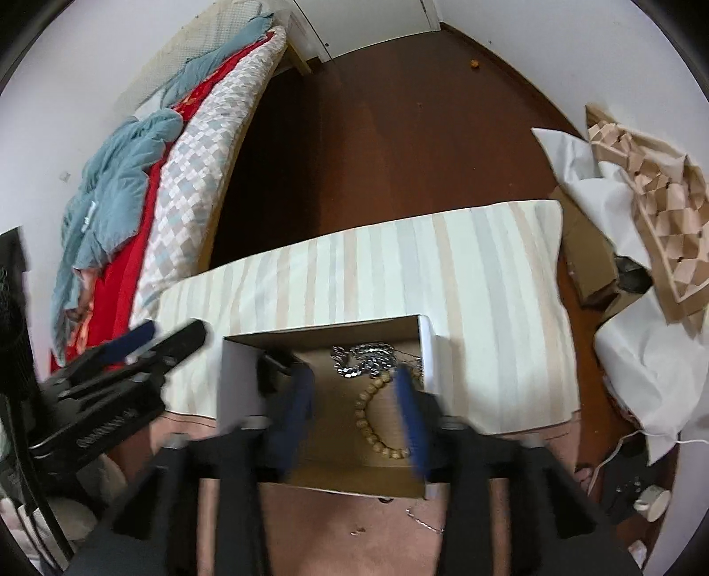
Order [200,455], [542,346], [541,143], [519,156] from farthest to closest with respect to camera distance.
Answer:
[519,156]
[541,143]
[542,346]
[200,455]

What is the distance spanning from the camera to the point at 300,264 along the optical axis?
30.6 cm

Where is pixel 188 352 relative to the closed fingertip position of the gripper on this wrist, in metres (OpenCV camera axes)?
(-0.098, -0.007, 0.010)

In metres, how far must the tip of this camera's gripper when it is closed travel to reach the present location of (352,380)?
0.12

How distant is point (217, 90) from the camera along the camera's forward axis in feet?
2.31

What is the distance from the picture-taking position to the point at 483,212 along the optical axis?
0.24 m

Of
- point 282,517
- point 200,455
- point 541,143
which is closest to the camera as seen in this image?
point 200,455

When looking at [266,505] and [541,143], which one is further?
[541,143]

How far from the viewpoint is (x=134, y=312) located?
0.39m

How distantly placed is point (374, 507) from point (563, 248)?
0.75 metres

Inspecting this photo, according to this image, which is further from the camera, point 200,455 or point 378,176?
point 378,176

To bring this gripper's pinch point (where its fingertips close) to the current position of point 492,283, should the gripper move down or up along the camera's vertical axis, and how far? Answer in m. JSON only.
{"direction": "up", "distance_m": 0.052}

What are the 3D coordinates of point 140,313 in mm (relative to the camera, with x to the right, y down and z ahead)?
(-387, 22, 389)

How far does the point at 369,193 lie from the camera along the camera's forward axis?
2.858ft

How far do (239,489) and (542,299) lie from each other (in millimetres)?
249

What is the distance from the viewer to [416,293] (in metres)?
0.25

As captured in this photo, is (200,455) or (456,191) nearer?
(200,455)

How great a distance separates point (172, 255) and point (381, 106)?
43.19 inches

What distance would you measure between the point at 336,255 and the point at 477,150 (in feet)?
2.64

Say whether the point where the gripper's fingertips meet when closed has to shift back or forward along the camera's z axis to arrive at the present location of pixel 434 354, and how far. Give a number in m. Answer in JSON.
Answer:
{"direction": "forward", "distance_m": 0.039}

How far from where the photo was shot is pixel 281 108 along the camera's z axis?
4.423ft

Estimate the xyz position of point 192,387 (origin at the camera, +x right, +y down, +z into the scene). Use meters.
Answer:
(-0.211, 0.113, 0.306)

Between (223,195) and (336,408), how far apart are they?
0.58 m

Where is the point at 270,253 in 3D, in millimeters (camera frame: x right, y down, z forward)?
(-101, -60, 328)

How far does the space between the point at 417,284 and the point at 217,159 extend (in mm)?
590

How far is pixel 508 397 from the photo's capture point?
0.19 metres

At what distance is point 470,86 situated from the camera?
87.0 centimetres
